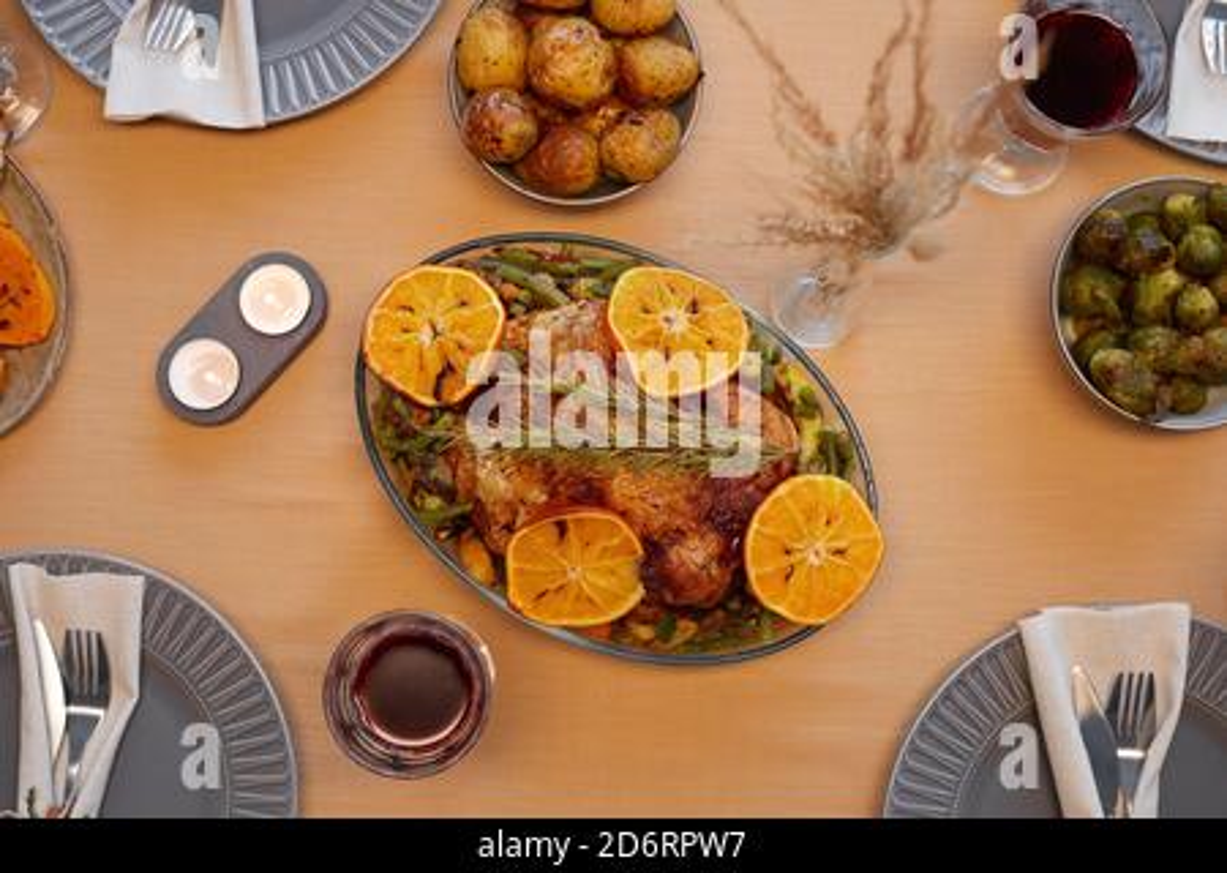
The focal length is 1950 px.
the fork at pixel (83, 702) depth value	117.1 centimeters
the white cloth napkin at pixel (1102, 667) depth value	118.0 centimeters
the roasted potato at pixel (571, 64) depth value	116.8 centimeters
point (282, 301) depth value	121.3 centimeters
the knife at pixel (50, 694) depth value	116.1 centimeters
